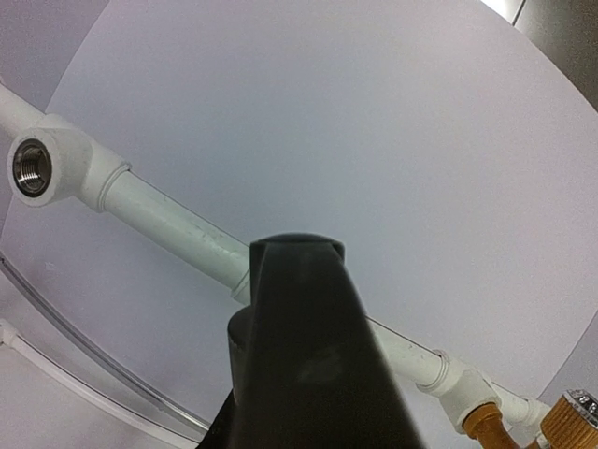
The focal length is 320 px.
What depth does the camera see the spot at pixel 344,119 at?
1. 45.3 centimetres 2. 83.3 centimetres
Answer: 1. 45.3 centimetres
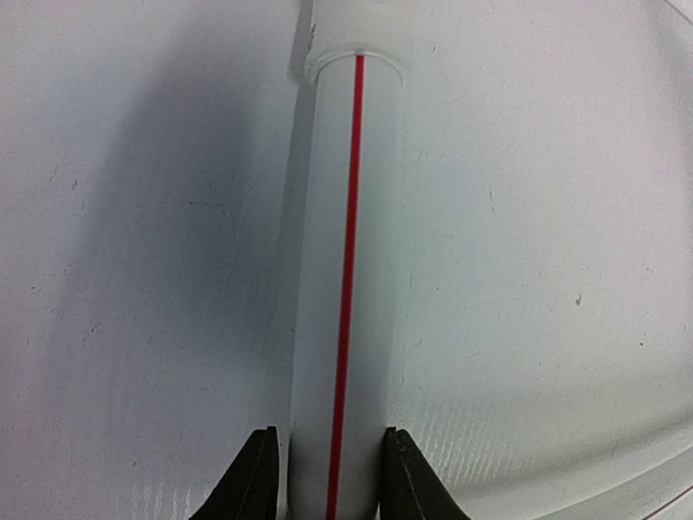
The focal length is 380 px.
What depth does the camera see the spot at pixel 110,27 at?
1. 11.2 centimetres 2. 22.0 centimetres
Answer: 1. 11.2 centimetres
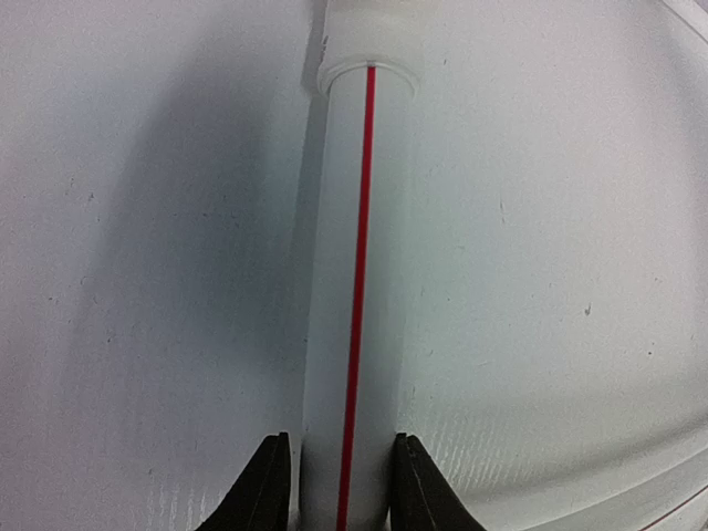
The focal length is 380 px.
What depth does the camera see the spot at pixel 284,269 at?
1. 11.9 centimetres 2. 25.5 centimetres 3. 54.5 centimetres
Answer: 1. 11.9 centimetres
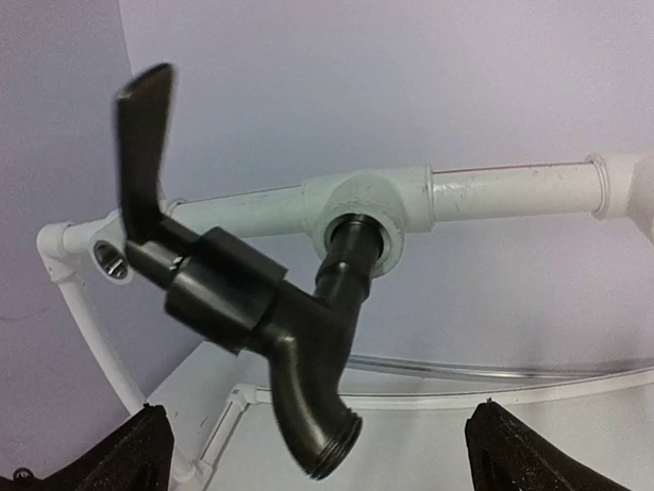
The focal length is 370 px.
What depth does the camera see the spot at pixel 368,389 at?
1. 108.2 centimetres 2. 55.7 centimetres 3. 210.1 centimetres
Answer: 2. 55.7 centimetres
